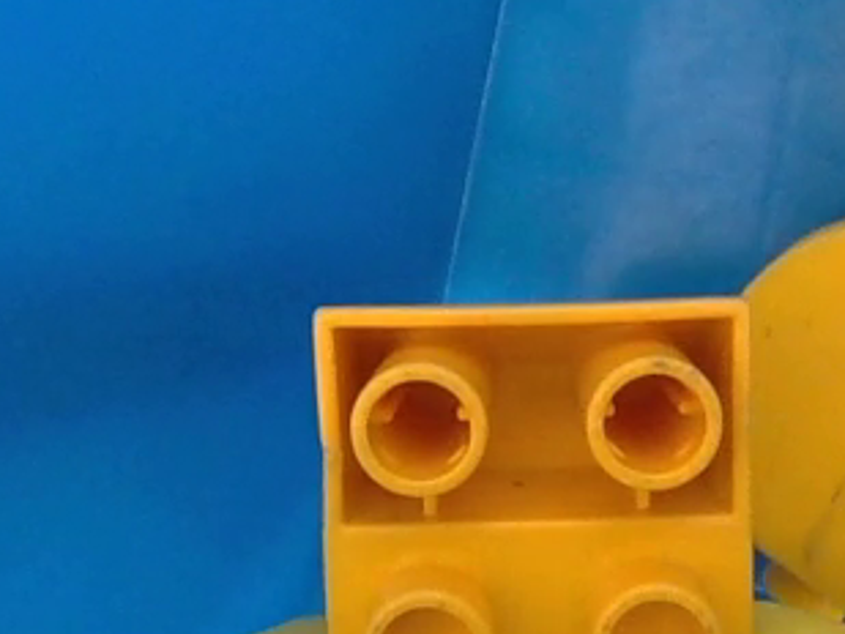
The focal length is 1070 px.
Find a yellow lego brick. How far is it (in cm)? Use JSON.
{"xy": [540, 463], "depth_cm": 8.0}
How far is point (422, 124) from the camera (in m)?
0.134
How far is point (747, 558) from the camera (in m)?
0.077
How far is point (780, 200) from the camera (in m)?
0.137
